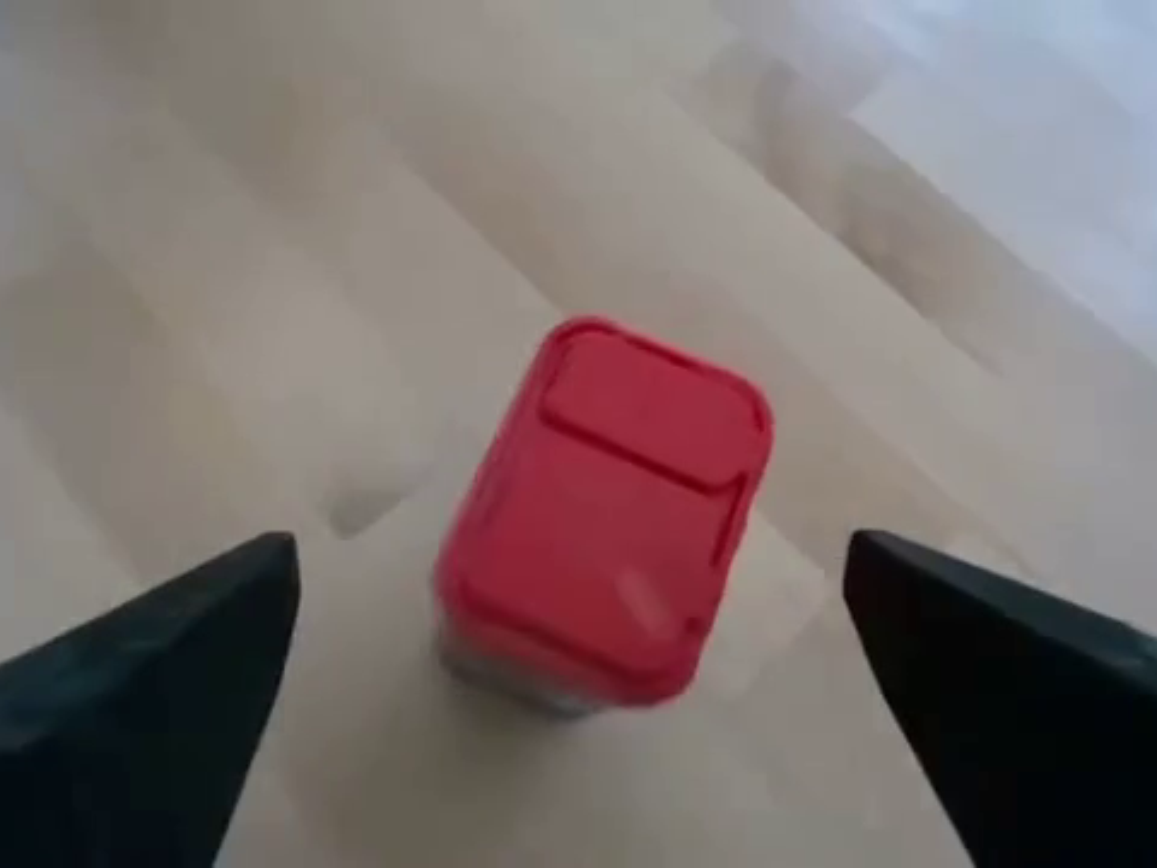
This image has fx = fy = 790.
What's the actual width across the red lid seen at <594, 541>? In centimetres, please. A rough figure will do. About 5 cm
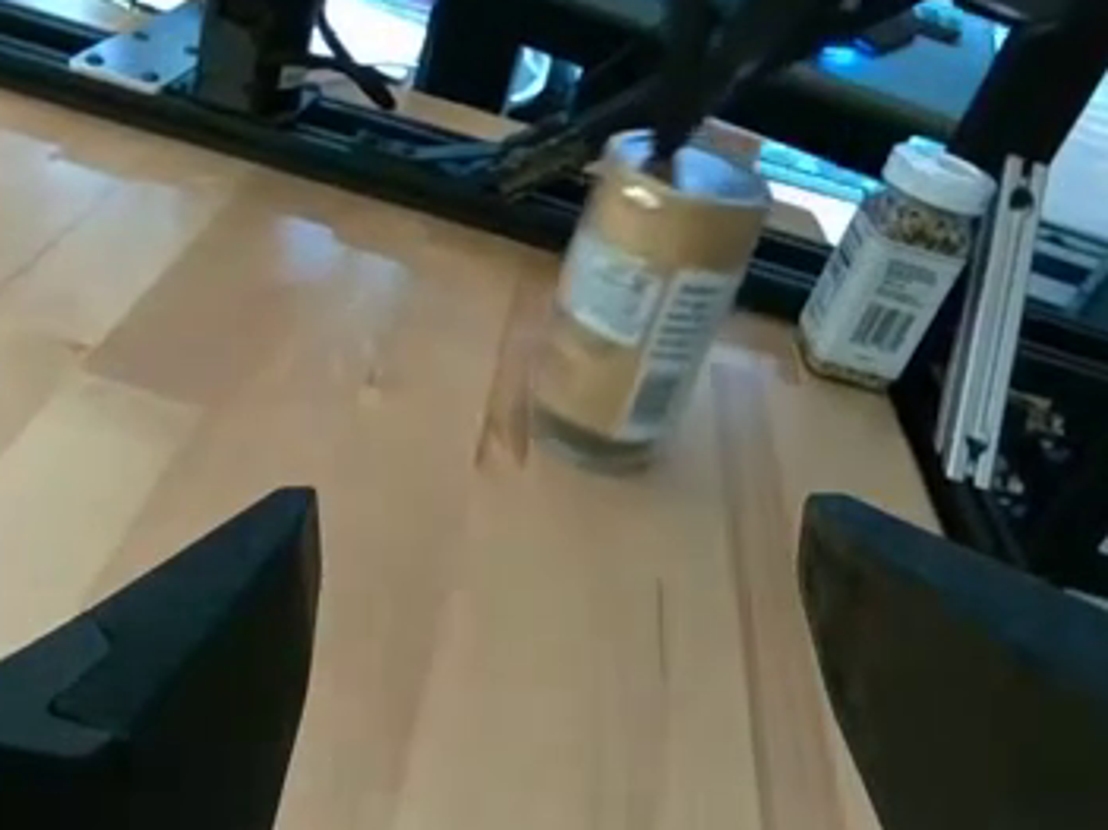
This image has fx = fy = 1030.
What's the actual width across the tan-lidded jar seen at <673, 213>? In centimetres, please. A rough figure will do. About 6 cm
